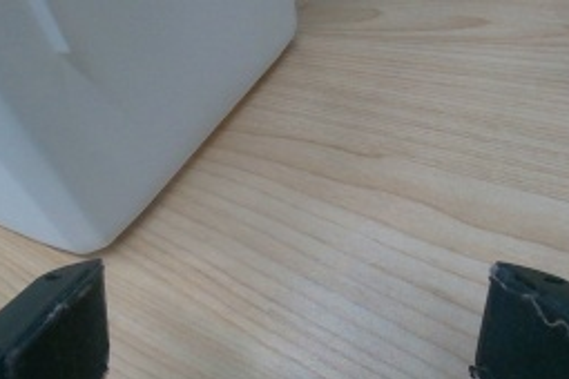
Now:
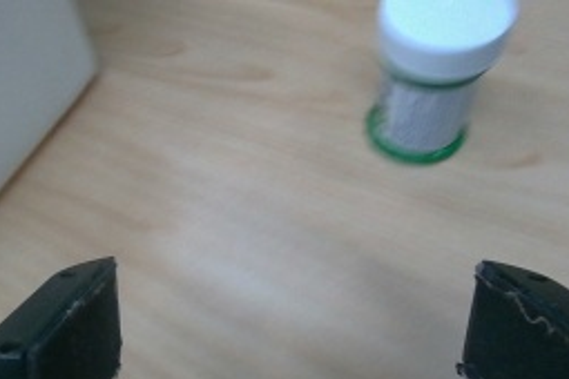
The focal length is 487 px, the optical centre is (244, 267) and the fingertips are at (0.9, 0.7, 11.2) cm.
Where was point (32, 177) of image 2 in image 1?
[240, 124]
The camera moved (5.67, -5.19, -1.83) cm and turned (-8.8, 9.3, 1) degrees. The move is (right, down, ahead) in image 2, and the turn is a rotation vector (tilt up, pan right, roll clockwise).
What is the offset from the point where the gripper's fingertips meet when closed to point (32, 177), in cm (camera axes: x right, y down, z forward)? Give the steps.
In image 1: (240, 124)
Lens distortion: small
Without the rotation = (240, 124) rotated by (8.8, -9.3, -1) degrees = (154, 36)
Shift in y = 36 - 177 = -141 px
Pixels from centre = 36 - 267 = -231 px
Depth = (focal length · move down - pixels from centre · move ahead) / shift = (487 · (-5.19) - (-231) · (-1.83)) / (-141) = (-2527.53 - 422.73) / (-141) = -2950.26 / (-141) = 20.9 cm
Right of the camera = (x - centre x) · depth / focal length = (32 - 244) · 20.9 / 487 = -9.1 cm
Down from the camera = (y - centre y) · depth / focal length = (177 - 267) · 20.9 / 487 = -3.9 cm
Offset = (right, down, depth) - fingertips = (-9.1, -3.9, 20.9) - (0.9, 0.7, 11.2) = (-10.0, -4.6, 9.7) cm
Would the fingertips close on that exact spot? no
